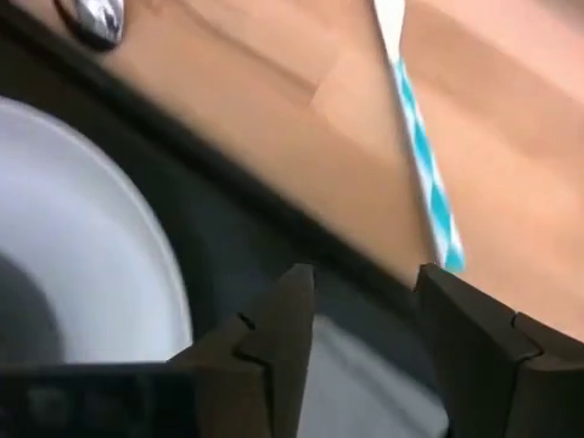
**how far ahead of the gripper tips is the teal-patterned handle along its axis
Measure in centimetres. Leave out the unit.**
11.2

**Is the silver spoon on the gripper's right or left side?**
left

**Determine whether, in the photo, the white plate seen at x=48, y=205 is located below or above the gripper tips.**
Above.

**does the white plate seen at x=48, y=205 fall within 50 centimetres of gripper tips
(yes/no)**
Yes.

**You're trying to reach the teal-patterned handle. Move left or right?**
right

